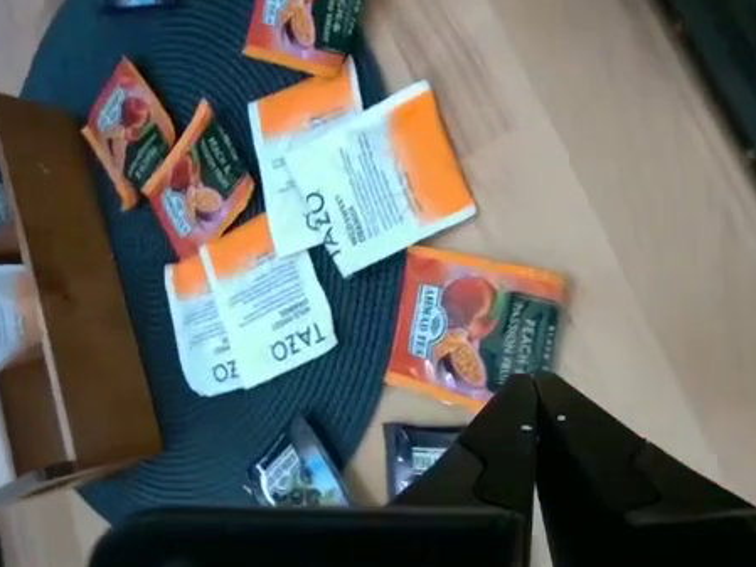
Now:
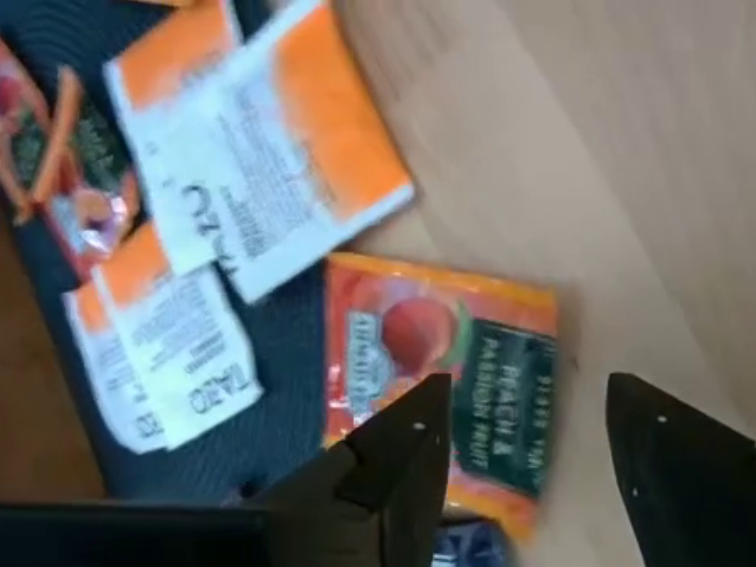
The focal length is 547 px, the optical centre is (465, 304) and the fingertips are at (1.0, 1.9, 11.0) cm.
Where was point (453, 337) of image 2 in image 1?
[493, 302]
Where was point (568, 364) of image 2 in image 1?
[566, 320]
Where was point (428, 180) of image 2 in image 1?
[484, 204]
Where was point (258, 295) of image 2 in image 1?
[352, 271]
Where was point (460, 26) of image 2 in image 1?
[520, 122]
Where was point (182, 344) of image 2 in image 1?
[273, 306]
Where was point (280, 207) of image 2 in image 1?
[379, 213]
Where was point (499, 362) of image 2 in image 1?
[522, 318]
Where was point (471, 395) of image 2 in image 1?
[503, 339]
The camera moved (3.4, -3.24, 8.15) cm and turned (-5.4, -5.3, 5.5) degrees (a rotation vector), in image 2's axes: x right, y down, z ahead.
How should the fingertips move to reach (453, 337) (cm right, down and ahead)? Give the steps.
In image 1: (493, 302)
Lens distortion: small
Without the rotation = (493, 302) rotated by (5.4, 5.3, -5.5) degrees = (542, 245)
Disparity in y = 245 − 337 = -92 px
Pixels from centre = 245 − 304 = -59 px
Depth = (focal length × move down − pixels from centre × move ahead) ÷ disparity = (547 × (-3.24) − (-59) × 8.15) ÷ (-92) = (-1772.28 − (-480.85)) ÷ (-92) = -1291.43 ÷ (-92) = 14.0 cm
Right of the camera = (x − centre x) × depth ÷ focal length = (453 − 465) × 14.0 ÷ 547 = -0.3 cm
Down from the camera = (y − centre y) × depth ÷ focal length = (337 − 304) × 14.0 ÷ 547 = 0.8 cm
From the fingertips = (right, down, depth) − fingertips = (-0.3, 0.8, 14.0) − (1.0, 1.9, 11.0) = (-1.3, -1.1, 3.0) cm
Would the fingertips close on that exact spot? no
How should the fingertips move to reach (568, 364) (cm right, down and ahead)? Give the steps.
In image 1: (566, 320)
Lens distortion: small
Without the rotation = (566, 320) rotated by (5.4, 5.3, -5.5) degrees = (618, 256)
Disparity in y = 256 − 364 = -108 px
Pixels from centre = 256 − 304 = -48 px
Depth = (focal length × move down − pixels from centre × move ahead) ÷ disparity = (547 × (-3.24) − (-48) × 8.15) ÷ (-108) = (-1772.28 − (-391.2)) ÷ (-108) = -1381.08 ÷ (-108) = 12.8 cm
Right of the camera = (x − centre x) × depth ÷ focal length = (568 − 465) × 12.8 ÷ 547 = 2.4 cm
Down from the camera = (y − centre y) × depth ÷ focal length = (364 − 304) × 12.8 ÷ 547 = 1.4 cm
From the fingertips = (right, down, depth) − fingertips = (2.4, 1.4, 12.8) − (1.0, 1.9, 11.0) = (1.4, -0.5, 1.8) cm
Would the fingertips close on that exact spot? no
